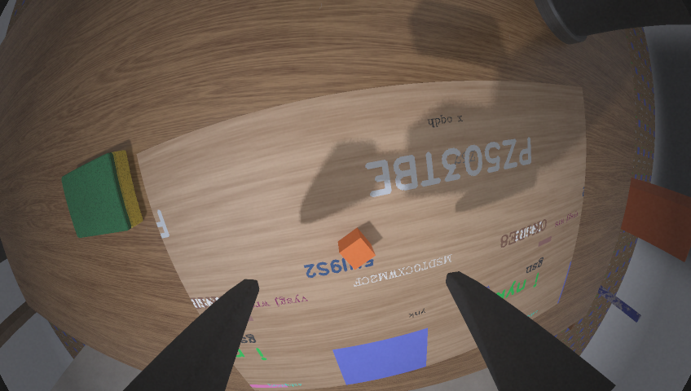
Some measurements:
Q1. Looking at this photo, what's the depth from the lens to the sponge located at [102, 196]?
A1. 0.132 m.

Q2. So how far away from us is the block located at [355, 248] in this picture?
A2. 0.166 m.

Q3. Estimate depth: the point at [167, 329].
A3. 0.199 m.

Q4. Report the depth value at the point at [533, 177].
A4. 0.186 m.

